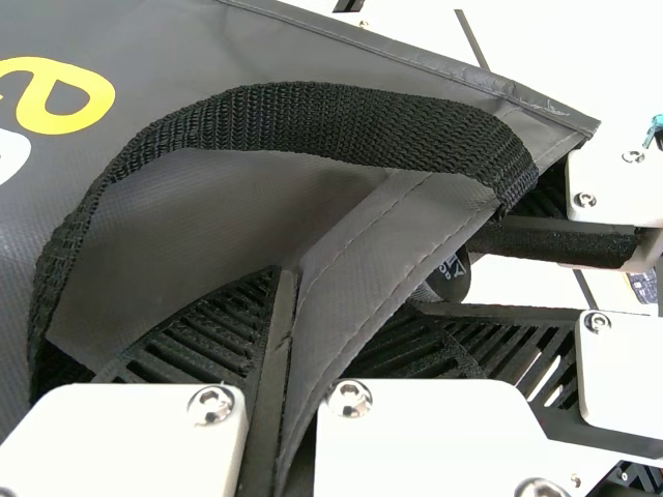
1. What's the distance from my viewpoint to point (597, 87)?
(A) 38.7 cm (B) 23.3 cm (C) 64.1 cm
C
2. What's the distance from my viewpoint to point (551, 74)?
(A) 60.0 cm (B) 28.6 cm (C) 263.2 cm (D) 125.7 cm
A
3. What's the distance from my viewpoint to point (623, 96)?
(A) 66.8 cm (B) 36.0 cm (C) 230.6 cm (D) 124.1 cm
A
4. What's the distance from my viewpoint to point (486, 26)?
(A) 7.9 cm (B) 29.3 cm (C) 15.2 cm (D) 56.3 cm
D
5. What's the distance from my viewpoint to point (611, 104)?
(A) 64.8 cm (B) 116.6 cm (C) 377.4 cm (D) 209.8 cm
A
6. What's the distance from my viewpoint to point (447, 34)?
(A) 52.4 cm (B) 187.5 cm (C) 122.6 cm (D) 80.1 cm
A
